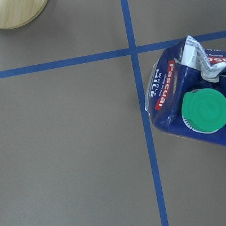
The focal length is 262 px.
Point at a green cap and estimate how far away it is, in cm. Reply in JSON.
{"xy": [204, 110], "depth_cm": 18.9}
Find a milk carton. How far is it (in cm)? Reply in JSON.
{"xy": [203, 96], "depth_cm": 18.9}
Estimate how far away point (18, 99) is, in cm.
38.3
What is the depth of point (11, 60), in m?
0.384
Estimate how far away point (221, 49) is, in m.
0.385
